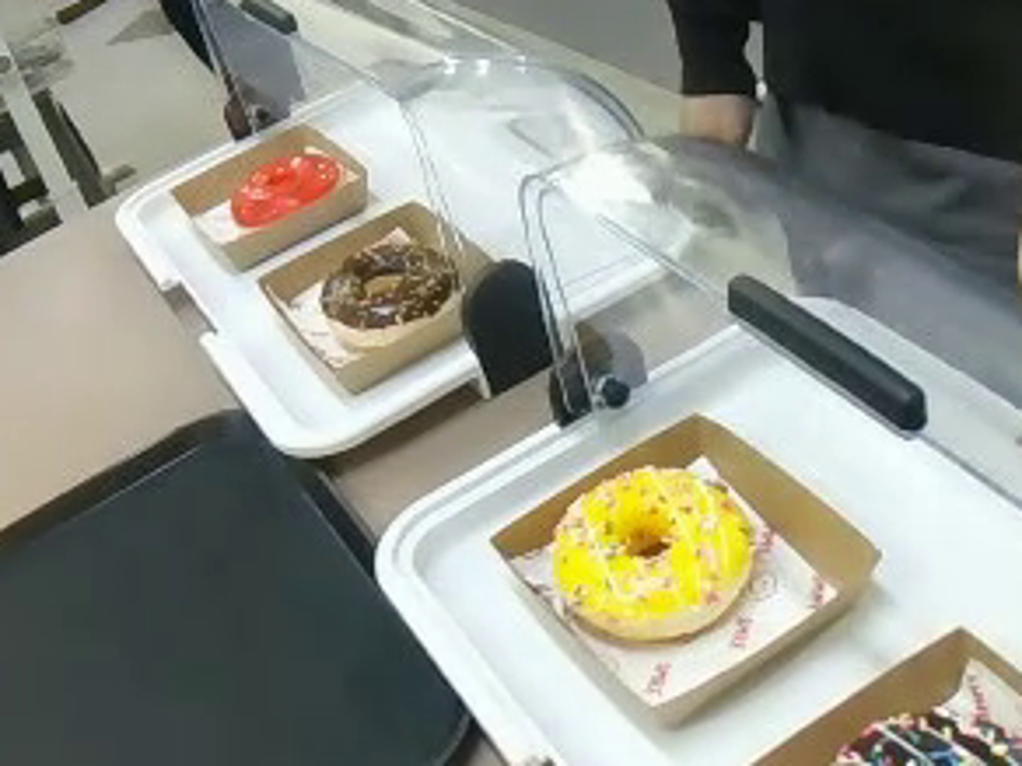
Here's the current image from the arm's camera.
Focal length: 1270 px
> If you swept your gaze across the photo from one side edge to the other, which edge, right or left, should you start from to reach the small brown cardboard box at [694, 438] as late as possible?
Left.
> Would nudging the camera rightward bring the tray at [981, 568] closer to the middle of the view?
Yes.
